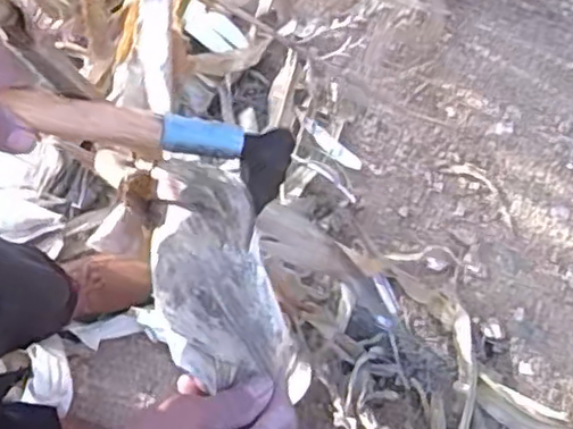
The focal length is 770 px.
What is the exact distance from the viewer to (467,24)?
173.2 centimetres

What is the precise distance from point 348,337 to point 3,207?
0.67 meters

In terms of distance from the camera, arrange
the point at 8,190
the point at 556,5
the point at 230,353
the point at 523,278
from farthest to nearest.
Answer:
the point at 556,5, the point at 523,278, the point at 8,190, the point at 230,353

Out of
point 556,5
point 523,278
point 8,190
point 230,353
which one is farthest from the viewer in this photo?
point 556,5

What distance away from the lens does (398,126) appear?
1.63 m

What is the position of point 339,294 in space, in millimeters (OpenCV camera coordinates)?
(100, 152, 1466)

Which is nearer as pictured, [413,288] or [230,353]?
[230,353]

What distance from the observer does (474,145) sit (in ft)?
5.33

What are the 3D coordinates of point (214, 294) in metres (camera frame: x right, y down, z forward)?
(-0.045, 0.050, 0.480)

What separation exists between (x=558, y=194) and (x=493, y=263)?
203 millimetres

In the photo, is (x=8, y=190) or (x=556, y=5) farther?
(x=556, y=5)

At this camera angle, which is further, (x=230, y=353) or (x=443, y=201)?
(x=443, y=201)

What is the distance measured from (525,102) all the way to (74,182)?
0.96 m

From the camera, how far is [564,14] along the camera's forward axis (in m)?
1.93

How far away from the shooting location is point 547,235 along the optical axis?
5.192 ft

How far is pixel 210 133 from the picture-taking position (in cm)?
49.1

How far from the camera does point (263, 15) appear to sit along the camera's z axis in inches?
68.33

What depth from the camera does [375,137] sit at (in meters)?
1.61

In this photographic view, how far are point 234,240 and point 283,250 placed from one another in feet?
0.45

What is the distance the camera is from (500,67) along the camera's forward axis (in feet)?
5.59

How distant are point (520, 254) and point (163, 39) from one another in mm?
1080

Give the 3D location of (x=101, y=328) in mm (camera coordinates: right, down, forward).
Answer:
(-334, 207, 1379)
